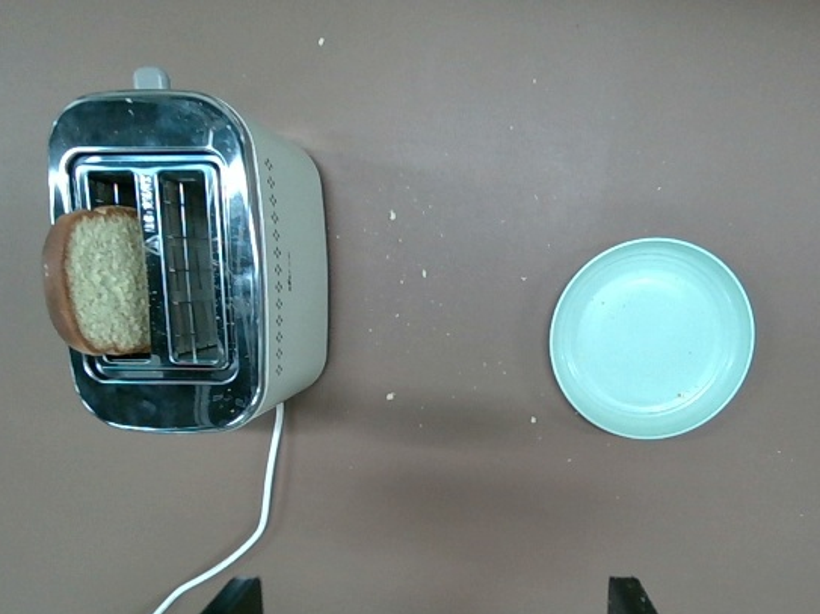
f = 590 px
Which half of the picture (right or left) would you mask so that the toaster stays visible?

right

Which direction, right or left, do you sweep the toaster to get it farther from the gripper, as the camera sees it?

left

